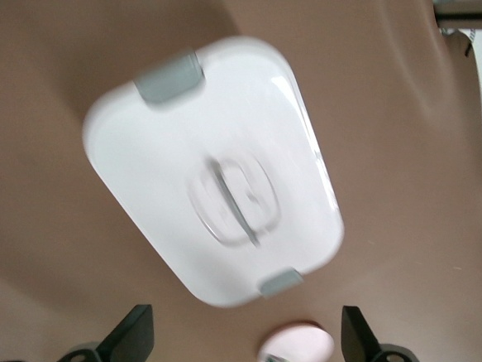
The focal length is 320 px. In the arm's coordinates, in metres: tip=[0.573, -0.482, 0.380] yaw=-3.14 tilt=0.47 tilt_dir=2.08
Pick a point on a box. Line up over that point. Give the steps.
Box: pixel (216, 166)
Going straight down, the gripper lands at: (208, 163)
Gap right in the picture ≈ 0.009 m
Gap up in the picture ≈ -0.004 m
Picture right, in the arm's axes = (cos(yaw), sin(yaw)) = (cos(-3.14), sin(-3.14)) = (-1.000, -0.002)
Picture up, in the arm's axes = (-sin(yaw), cos(yaw)) = (0.002, -1.000)
Move = gap right × picture right + gap up × picture up = 0.009 × (-1.000, -0.002) + (-0.004) × (0.002, -1.000) = (-0.009, 0.004) m
Goal = tip + move = (0.573, -0.482) + (-0.009, 0.004) = (0.564, -0.478) m
Length of the move = √((-0.009)² + 0.004²) = 0.010 m
Lined up before moving (within 0.02 m)? 0.010 < 0.02, so yes
